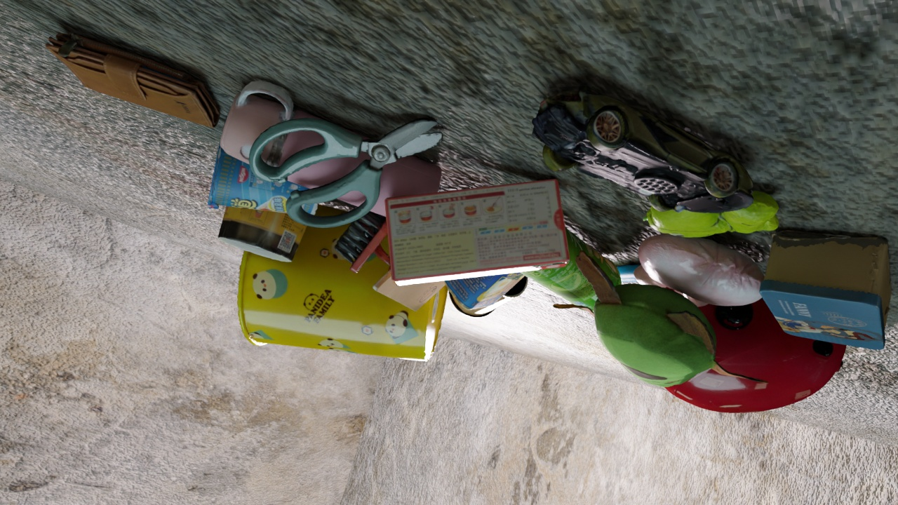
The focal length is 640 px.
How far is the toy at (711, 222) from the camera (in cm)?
50.2
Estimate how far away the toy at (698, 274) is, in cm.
64.4
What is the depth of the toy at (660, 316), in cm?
66.2
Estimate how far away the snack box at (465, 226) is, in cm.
57.3
